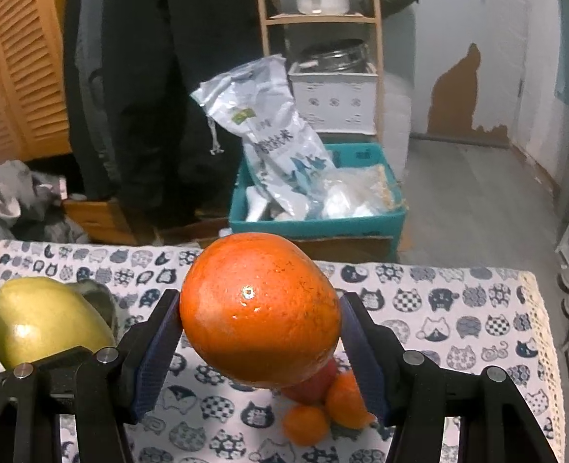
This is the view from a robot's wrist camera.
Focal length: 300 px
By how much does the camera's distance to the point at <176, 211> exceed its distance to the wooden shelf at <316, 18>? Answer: approximately 13.3 inches
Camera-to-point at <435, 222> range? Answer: approximately 41.0 inches
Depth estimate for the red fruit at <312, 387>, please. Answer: approximately 11.3 inches
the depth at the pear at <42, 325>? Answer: approximately 4.0 inches
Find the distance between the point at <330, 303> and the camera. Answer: approximately 4.0 inches
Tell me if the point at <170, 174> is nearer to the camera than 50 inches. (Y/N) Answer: Y
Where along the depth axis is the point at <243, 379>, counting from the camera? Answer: approximately 3.7 inches
